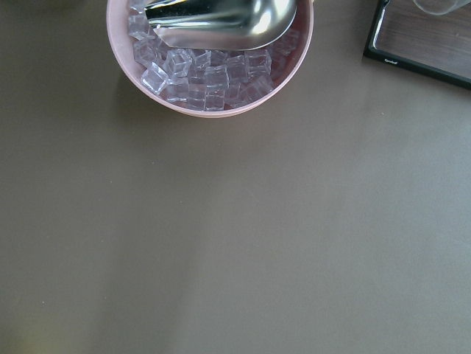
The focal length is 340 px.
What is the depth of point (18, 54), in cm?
42.0
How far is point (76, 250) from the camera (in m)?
0.40
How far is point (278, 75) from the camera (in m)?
0.36
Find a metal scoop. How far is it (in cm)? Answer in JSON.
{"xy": [221, 14], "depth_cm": 33.2}
